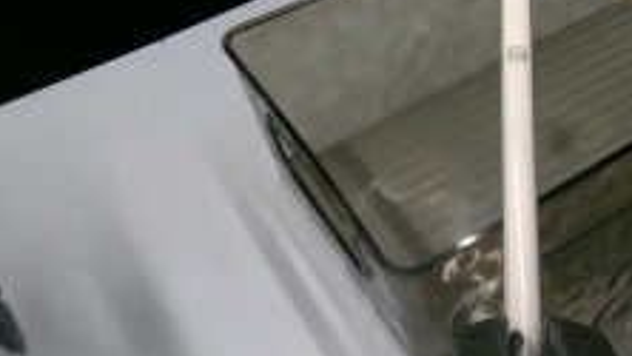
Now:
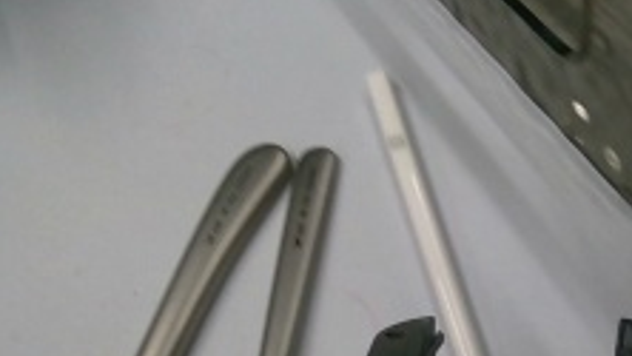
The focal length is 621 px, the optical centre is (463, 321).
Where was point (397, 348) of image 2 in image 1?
on the gripper
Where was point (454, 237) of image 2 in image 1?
out of view
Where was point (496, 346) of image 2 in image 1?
out of view
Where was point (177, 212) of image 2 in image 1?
out of view
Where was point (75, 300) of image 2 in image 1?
out of view
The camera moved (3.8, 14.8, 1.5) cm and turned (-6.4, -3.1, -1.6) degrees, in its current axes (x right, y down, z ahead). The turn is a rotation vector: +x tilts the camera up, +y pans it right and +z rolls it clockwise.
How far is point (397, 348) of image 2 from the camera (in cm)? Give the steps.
Same point in image 1: it moves with the camera, so can't triangulate
Depth by eye ≈ 8.8 cm
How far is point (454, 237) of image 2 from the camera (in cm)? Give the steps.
Same point in image 1: out of view, so can't triangulate
Depth by eye ≈ 17.7 cm
